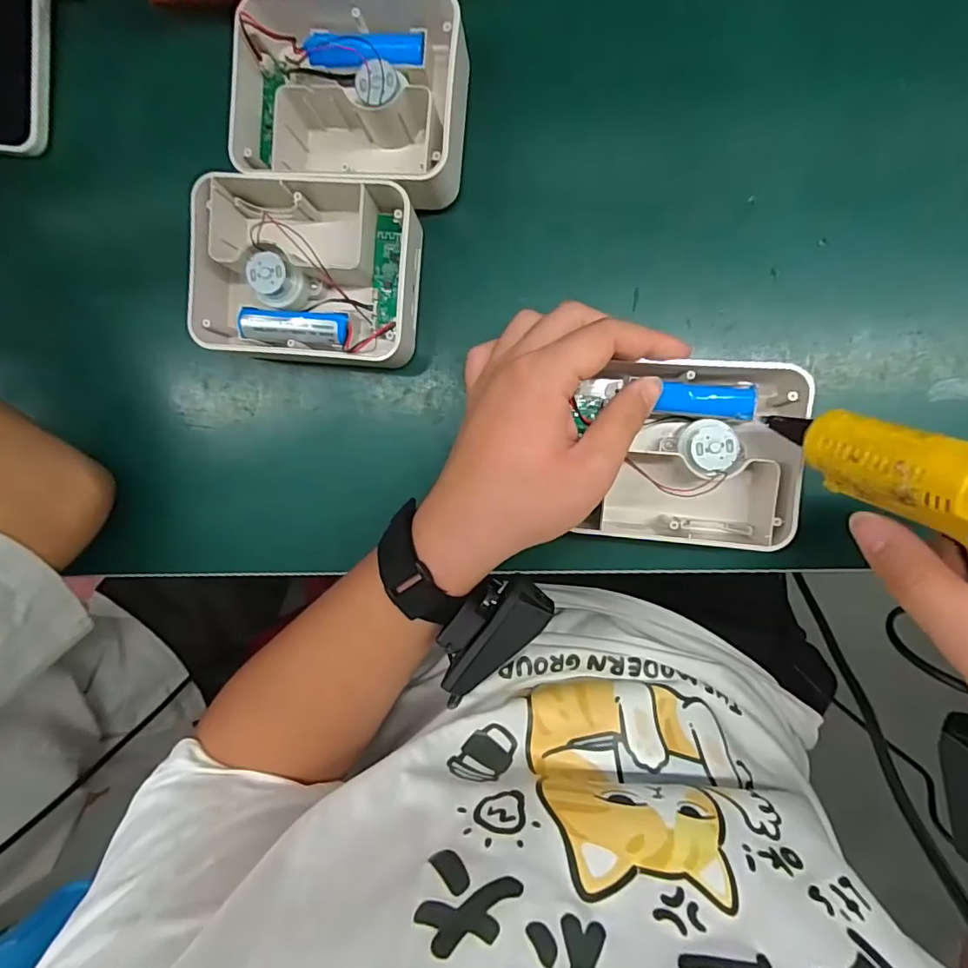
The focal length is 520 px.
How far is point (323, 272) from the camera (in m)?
0.289
